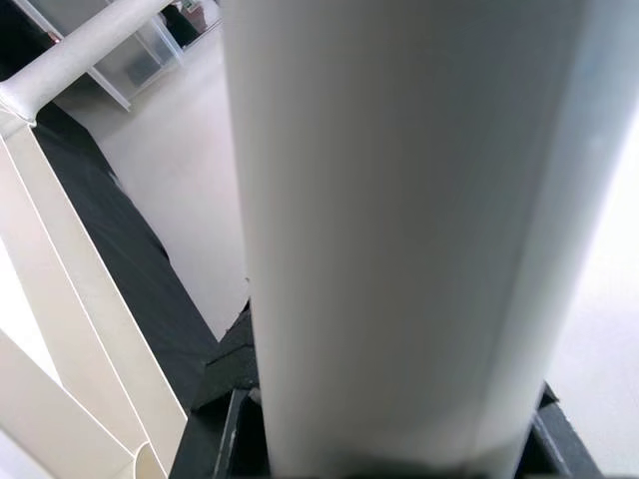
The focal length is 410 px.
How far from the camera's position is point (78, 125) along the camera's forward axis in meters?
0.773

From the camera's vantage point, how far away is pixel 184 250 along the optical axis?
2.231 ft

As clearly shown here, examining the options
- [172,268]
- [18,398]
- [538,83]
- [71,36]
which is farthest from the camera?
[172,268]

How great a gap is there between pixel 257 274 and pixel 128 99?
0.856 m

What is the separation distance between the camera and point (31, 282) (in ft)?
0.935

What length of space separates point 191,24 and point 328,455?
90.9cm

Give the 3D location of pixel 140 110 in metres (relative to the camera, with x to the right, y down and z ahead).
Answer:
(-0.360, -0.248, 0.794)

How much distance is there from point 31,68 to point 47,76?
0.097ft

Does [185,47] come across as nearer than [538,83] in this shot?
No

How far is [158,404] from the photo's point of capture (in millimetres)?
280

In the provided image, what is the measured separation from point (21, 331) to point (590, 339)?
1.899ft

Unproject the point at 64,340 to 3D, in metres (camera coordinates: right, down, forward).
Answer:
(-0.174, 0.069, 0.271)

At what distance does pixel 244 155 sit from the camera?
0.050 m

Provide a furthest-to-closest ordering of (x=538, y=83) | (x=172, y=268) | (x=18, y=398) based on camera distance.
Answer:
1. (x=172, y=268)
2. (x=18, y=398)
3. (x=538, y=83)

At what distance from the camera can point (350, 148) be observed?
4.2 centimetres

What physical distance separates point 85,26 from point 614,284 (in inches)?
28.19

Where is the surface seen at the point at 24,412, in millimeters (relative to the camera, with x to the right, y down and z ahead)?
(-155, 91, 211)

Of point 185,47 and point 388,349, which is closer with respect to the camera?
point 388,349

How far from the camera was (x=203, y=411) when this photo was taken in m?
0.067

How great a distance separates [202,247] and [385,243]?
666mm

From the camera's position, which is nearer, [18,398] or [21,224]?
[18,398]

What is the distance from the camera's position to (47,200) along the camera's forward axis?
37.1cm

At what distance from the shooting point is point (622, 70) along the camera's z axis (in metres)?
0.042
